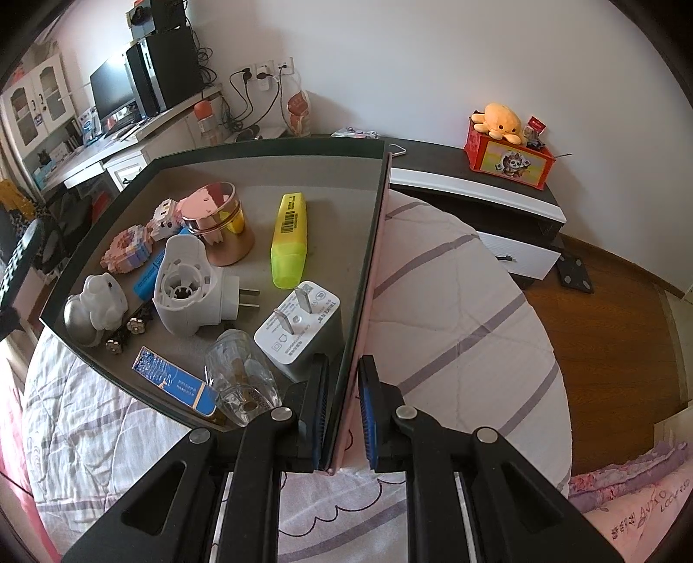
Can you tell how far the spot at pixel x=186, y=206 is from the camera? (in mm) About 165 millimetres.
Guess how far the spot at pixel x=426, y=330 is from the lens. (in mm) Roughly 160 millimetres.
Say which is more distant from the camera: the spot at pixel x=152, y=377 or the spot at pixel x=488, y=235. Probably the spot at pixel x=488, y=235.
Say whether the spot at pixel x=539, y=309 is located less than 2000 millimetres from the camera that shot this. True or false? true
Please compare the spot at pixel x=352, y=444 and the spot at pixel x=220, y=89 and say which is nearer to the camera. The spot at pixel x=352, y=444 is the nearer one.
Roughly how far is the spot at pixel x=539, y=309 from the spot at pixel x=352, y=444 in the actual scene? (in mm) I'd say 1185 millimetres.
